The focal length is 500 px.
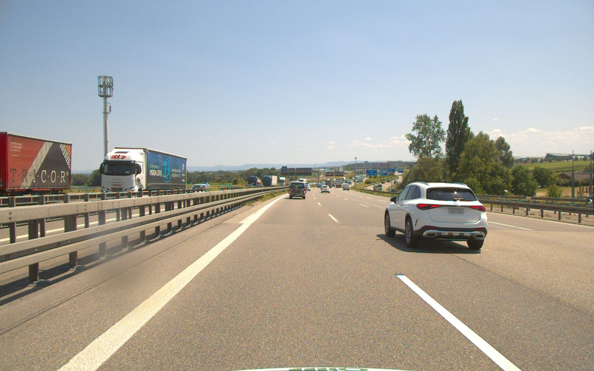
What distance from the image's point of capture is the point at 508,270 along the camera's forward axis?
931 centimetres

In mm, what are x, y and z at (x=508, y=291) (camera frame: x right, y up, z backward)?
(3083, -1553, -7462)

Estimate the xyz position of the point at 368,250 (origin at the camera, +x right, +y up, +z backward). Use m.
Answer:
(1.56, -1.54, -11.76)

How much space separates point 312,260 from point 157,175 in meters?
34.7

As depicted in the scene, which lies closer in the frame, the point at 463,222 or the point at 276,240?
the point at 463,222

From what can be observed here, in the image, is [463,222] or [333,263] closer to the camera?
[333,263]

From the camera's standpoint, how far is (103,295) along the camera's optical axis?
6825 mm

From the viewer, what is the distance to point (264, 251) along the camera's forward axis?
1139cm

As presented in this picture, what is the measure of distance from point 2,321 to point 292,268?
482cm

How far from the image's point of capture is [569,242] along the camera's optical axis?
579 inches

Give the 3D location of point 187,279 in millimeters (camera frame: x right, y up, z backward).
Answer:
(-1815, -1467, -7940)

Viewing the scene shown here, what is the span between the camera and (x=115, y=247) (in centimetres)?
1165

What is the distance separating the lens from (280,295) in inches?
271

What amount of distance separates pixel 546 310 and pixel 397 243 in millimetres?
7162

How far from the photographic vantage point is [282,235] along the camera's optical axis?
49.1 feet

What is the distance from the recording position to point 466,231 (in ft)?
35.0

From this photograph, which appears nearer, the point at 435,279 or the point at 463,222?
the point at 435,279

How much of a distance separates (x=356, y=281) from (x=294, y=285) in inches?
41.8

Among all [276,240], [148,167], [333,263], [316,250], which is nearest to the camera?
[333,263]

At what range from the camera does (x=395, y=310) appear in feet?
20.2

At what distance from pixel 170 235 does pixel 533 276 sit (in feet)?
32.1

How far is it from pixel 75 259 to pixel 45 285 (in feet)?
4.61

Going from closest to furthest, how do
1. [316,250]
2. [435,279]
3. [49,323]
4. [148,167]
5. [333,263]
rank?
[49,323] → [435,279] → [333,263] → [316,250] → [148,167]
